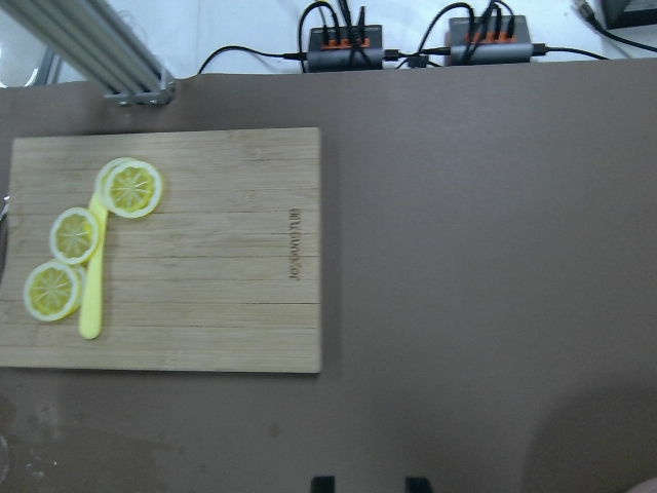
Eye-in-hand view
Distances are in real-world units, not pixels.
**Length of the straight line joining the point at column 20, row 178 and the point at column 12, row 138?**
0.061 m

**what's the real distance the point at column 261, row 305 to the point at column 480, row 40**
0.400 m

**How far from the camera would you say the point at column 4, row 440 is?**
0.473 m

